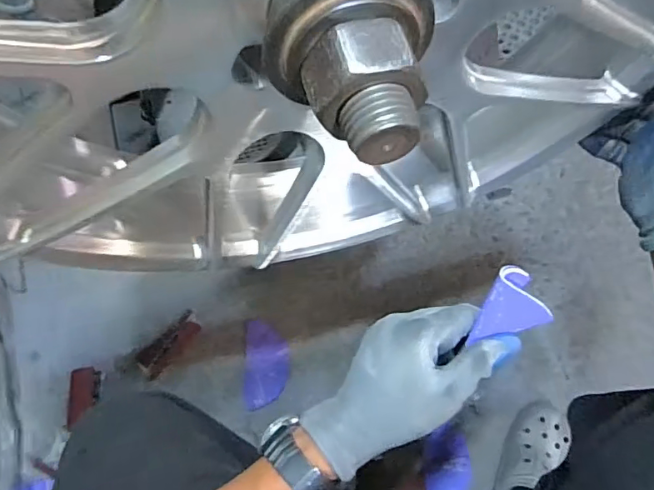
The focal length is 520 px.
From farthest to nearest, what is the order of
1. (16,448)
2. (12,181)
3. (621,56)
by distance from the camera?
(16,448) > (621,56) > (12,181)

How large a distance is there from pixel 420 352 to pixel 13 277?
2.704 feet

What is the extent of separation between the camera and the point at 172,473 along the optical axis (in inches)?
16.61

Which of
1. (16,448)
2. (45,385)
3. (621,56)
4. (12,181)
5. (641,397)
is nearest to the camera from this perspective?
(12,181)

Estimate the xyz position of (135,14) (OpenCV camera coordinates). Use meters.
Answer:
(-0.089, -0.107, 0.249)

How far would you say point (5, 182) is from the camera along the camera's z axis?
35.4cm

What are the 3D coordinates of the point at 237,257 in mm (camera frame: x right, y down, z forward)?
(-81, 12, 477)

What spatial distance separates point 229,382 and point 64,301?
1.058 ft

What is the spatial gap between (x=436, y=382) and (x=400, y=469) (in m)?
0.506

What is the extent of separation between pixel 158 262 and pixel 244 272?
0.469 meters

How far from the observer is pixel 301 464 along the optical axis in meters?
0.366

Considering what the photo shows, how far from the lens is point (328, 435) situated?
37.0cm

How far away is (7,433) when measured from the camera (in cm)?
78.5

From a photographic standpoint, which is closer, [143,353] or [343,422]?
[343,422]

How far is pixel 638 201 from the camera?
0.386 metres

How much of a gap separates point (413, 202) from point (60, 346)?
69.9 cm

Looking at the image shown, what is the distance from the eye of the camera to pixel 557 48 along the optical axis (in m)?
0.429

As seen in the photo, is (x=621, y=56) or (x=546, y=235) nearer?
(x=621, y=56)

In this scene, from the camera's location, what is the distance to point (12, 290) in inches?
36.46

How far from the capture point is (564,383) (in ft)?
2.757

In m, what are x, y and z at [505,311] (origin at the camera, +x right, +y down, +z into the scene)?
(0.127, 0.047, 0.366)

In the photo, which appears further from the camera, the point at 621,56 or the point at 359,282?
the point at 359,282

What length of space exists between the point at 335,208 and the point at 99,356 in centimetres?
60.2
